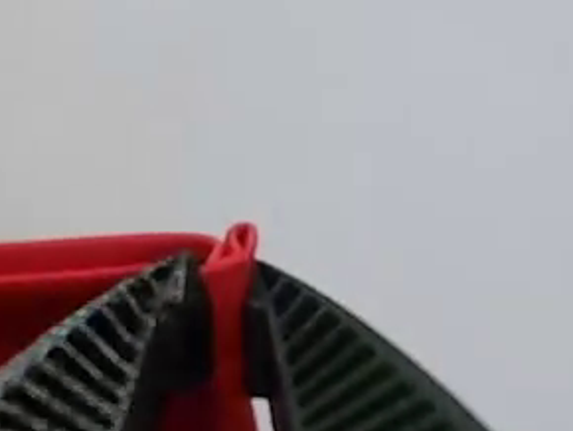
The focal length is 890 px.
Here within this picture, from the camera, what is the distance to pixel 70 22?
1.534 ft

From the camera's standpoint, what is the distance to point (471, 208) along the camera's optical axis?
1.208ft

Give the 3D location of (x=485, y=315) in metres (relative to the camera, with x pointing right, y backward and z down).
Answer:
(0.076, -0.352, 0.038)

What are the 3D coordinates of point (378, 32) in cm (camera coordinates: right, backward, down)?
(4.3, -40.8, -8.4)

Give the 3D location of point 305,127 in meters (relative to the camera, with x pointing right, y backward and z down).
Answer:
(0.008, -0.402, -0.040)

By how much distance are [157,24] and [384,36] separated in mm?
120

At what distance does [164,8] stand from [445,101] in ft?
0.517

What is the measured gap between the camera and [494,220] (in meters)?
0.363

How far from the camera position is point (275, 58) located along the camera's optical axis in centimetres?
42.0

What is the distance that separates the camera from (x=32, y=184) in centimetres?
43.3

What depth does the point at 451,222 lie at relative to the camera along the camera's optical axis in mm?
368

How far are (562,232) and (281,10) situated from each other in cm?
17.0

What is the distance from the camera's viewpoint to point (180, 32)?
1.453 ft

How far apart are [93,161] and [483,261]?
189 millimetres

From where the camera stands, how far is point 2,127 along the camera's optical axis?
0.451 metres

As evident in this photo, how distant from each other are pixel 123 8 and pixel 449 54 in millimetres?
175

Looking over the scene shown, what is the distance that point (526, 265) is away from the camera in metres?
0.354
